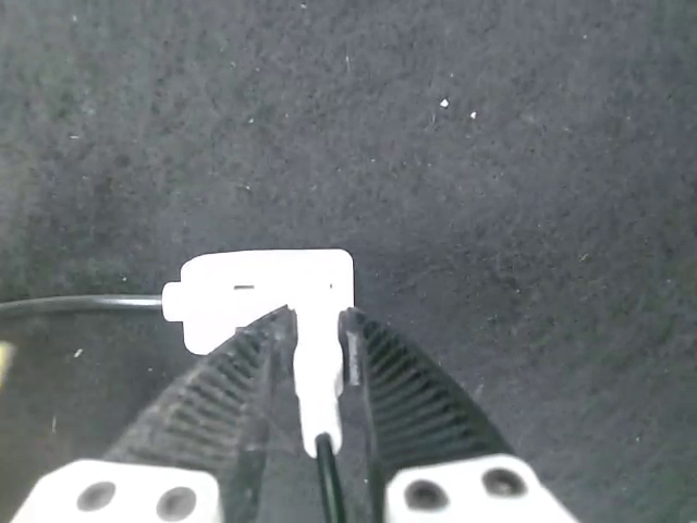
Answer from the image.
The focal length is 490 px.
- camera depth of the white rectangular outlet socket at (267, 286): 5.0 in.
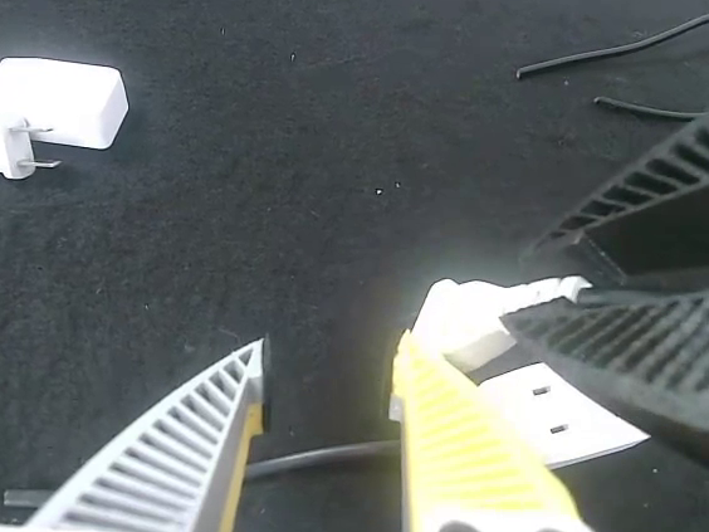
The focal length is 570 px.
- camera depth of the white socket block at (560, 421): 6.8 in.
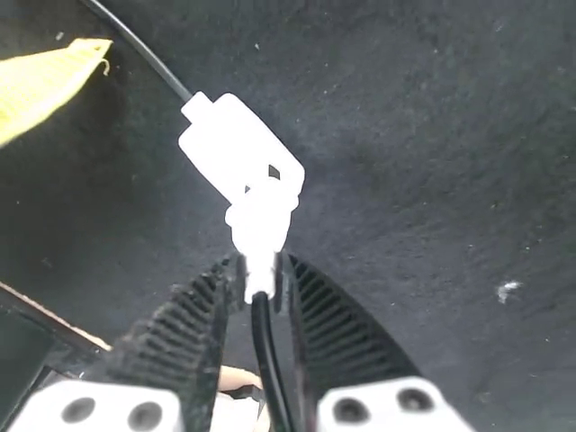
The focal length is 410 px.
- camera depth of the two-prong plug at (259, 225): 5.2 in.
